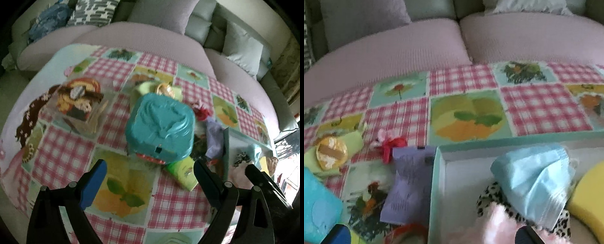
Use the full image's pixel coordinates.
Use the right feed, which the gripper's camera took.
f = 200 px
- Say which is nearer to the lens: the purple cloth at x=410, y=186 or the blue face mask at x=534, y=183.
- The blue face mask
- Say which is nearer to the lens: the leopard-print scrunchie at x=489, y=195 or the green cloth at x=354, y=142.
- The leopard-print scrunchie
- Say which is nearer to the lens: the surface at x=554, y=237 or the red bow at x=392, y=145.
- The surface at x=554, y=237
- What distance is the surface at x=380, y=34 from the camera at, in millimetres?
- Roughly 736 mm
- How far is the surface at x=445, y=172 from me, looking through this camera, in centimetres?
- Roughly 22.9 cm
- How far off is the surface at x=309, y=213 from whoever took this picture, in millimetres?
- Roughly 148 mm
